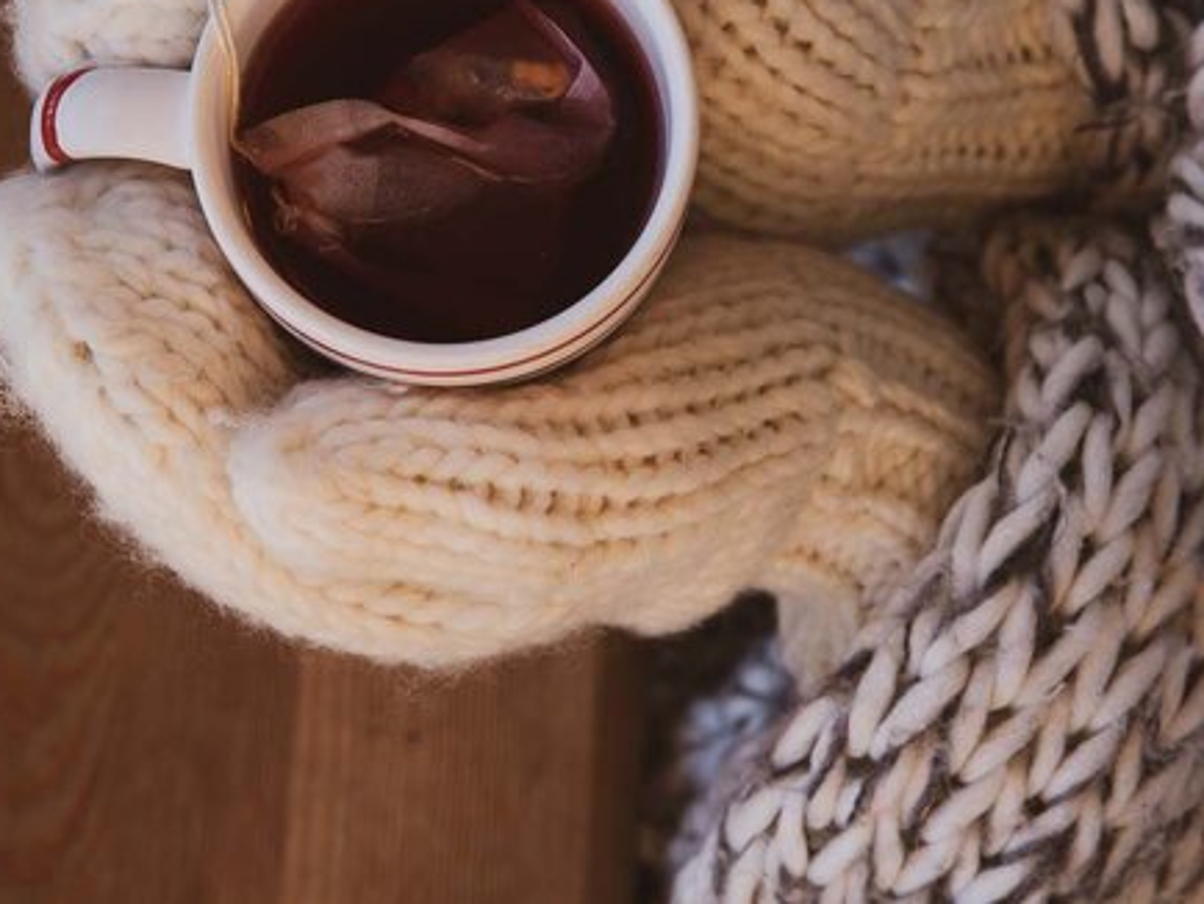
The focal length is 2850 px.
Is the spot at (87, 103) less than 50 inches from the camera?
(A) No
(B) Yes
B
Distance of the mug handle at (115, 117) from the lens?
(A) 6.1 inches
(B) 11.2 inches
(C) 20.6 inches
C
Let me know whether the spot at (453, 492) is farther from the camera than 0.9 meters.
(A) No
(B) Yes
A
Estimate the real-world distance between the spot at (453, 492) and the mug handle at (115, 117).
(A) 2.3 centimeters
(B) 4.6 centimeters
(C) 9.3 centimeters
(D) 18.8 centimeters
C
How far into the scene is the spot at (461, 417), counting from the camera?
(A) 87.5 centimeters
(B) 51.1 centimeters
B
